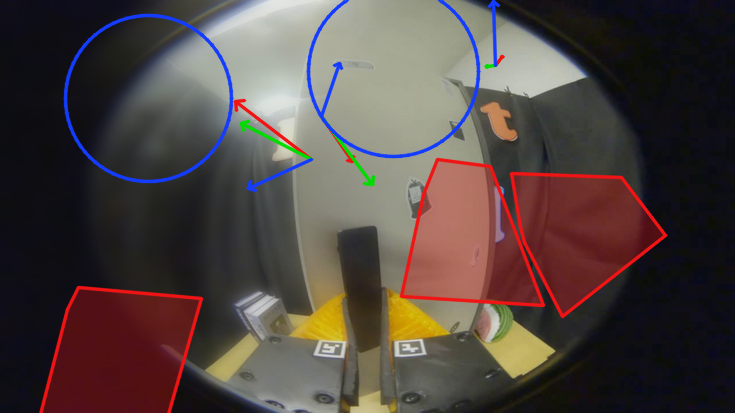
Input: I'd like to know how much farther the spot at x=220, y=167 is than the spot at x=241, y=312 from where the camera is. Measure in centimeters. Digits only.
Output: 28.0
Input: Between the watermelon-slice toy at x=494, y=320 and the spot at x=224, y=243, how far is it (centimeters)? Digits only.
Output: 121.7
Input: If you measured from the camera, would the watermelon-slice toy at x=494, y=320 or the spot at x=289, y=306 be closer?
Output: watermelon-slice toy at x=494, y=320
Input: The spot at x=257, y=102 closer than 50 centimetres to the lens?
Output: No.
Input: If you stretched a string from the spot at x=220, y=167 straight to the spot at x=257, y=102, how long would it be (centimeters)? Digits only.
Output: 84.4
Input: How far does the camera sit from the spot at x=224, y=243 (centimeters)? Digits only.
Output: 71.2
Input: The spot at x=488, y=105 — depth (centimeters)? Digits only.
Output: 69.4
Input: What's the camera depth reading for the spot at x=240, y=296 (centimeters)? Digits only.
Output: 71.9
